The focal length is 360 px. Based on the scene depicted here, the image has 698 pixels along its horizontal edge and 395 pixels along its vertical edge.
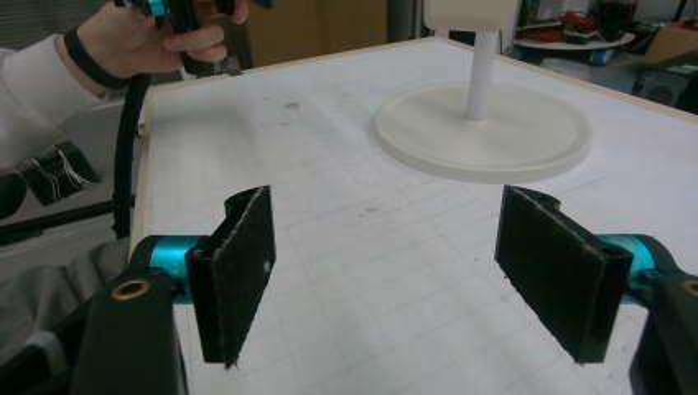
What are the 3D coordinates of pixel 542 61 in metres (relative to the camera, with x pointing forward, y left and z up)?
(2.583, -1.409, 0.983)

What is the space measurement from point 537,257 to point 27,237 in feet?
5.85

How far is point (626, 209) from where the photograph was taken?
25.2 centimetres

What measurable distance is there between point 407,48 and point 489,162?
42.7 cm

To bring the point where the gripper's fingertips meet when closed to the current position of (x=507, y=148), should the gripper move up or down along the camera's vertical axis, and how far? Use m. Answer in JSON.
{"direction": "up", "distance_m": 0.048}

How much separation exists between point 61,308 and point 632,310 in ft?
1.53

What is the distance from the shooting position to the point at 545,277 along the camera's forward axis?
0.08 metres

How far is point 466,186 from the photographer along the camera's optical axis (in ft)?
0.95

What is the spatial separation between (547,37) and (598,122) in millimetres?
2758

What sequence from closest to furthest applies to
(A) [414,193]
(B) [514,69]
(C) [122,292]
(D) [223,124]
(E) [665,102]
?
(C) [122,292]
(A) [414,193]
(D) [223,124]
(B) [514,69]
(E) [665,102]

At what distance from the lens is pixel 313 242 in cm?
24.7

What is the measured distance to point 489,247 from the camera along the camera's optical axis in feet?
0.76

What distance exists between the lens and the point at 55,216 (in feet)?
4.57

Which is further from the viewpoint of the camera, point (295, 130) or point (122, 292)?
point (295, 130)

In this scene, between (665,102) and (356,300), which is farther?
(665,102)

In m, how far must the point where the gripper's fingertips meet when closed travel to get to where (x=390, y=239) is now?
0.14

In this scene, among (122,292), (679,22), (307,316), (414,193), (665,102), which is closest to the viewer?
(122,292)

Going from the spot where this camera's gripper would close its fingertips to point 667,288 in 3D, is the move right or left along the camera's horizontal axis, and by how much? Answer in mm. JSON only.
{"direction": "right", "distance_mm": 46}

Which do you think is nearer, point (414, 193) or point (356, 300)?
point (356, 300)

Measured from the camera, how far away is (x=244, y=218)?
0.279 ft

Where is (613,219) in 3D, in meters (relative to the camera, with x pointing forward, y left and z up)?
(0.245, -0.183, -0.016)

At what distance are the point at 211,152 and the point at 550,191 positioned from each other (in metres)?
0.31

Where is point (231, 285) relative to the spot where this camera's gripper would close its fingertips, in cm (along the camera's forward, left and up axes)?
(-3.6, 3.4, -1.2)

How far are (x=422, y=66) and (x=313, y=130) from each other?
0.26 meters

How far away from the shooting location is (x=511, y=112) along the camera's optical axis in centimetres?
36.9

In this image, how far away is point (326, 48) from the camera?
1898 mm

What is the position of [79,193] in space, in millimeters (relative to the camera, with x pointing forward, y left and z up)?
(1590, 1203, 16)
